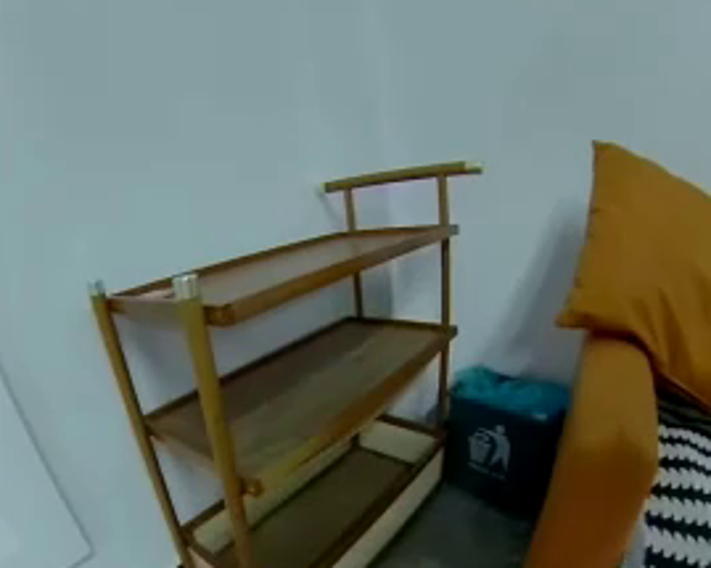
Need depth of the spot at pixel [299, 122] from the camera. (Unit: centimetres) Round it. 98 cm.
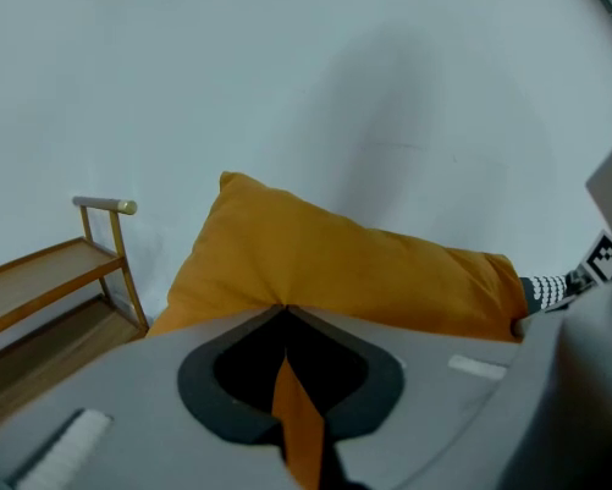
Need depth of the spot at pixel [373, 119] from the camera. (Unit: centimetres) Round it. 33 cm.
